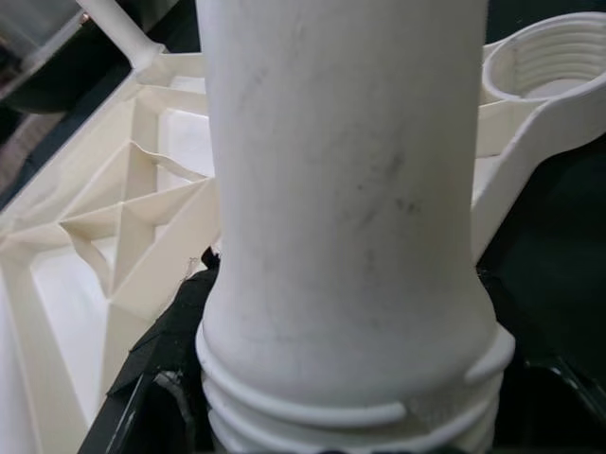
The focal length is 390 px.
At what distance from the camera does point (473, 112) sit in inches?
2.41

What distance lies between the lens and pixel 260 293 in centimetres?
5.6

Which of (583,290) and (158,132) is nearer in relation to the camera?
(583,290)

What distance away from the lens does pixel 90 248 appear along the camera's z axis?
329 mm

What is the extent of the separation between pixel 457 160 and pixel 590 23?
0.161 metres

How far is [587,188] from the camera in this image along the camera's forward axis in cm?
16.2

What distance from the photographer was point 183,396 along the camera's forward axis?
59 millimetres

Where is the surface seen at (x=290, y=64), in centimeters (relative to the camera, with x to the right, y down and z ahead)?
(-0.2, -2.2, 5.1)

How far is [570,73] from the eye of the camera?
17.5 centimetres

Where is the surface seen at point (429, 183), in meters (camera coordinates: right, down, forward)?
(0.018, -0.007, 0.057)

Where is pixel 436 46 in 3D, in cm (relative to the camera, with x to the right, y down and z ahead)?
(1.8, -2.5, 5.2)

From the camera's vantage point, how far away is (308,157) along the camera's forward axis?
53mm

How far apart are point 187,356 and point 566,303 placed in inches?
5.55

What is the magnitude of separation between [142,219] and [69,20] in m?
0.525

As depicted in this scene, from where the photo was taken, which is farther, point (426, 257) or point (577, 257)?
point (577, 257)

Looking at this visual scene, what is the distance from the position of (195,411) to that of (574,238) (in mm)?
157

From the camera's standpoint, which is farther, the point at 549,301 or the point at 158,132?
the point at 158,132

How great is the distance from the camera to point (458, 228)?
6.2cm

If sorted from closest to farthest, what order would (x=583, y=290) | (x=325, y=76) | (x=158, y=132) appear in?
(x=325, y=76) < (x=583, y=290) < (x=158, y=132)

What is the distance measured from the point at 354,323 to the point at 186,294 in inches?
1.53

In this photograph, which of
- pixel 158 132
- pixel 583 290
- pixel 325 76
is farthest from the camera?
pixel 158 132

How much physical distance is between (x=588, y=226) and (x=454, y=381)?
13.6 cm

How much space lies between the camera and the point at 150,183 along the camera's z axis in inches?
13.26
